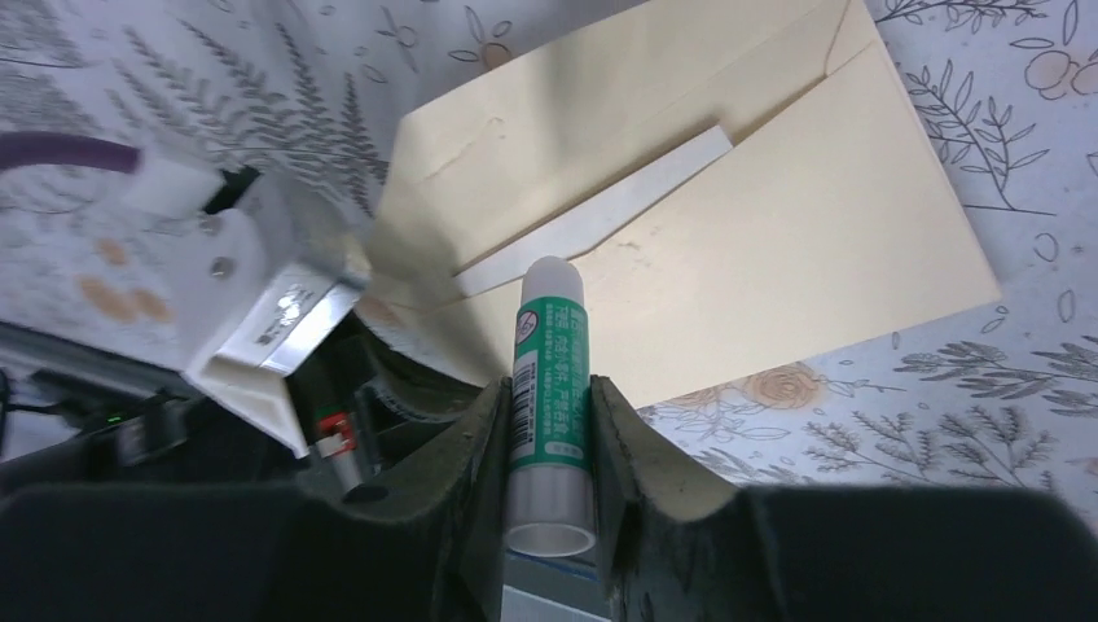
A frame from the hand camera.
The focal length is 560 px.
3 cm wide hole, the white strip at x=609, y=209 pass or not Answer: yes
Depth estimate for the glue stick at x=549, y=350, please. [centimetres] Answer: 13.4 cm
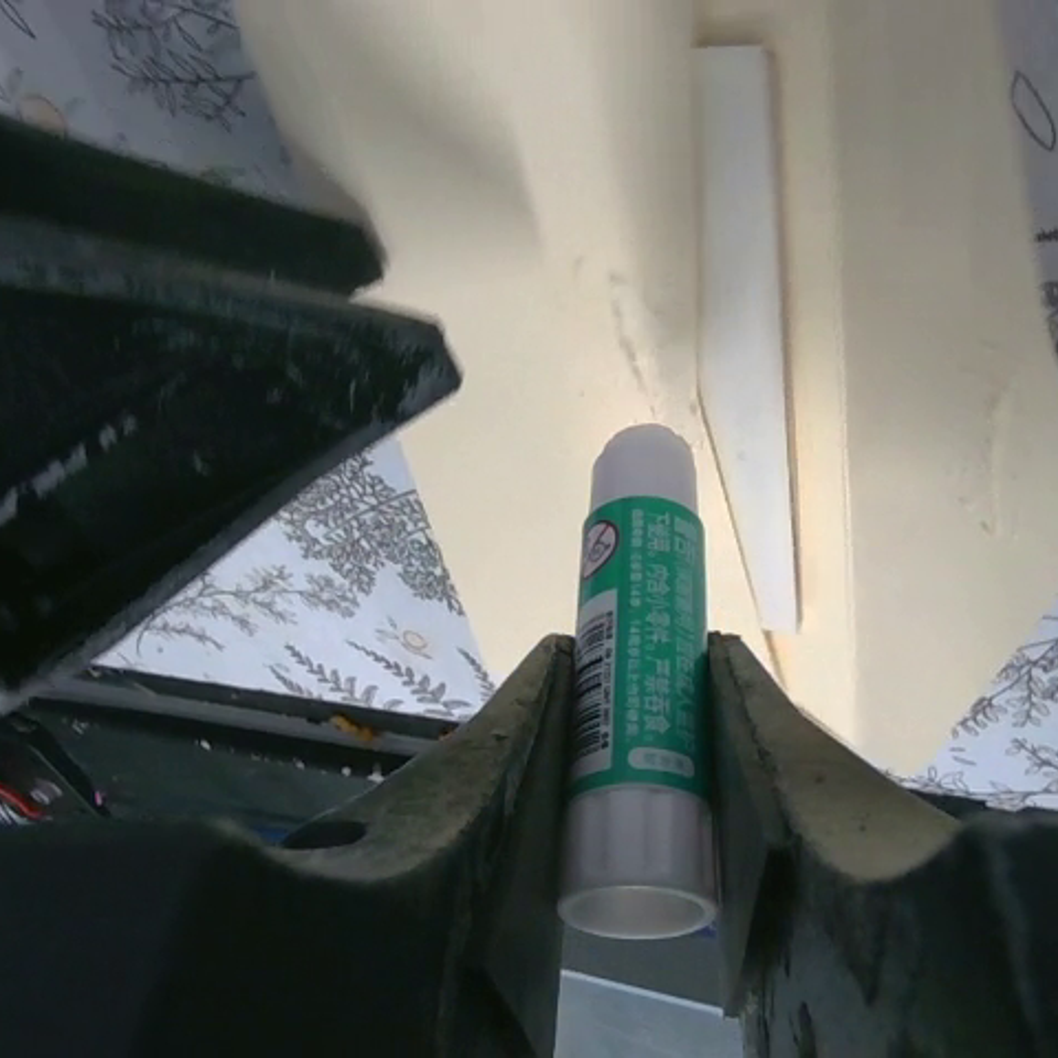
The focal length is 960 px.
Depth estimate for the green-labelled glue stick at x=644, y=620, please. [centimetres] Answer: 13.1 cm
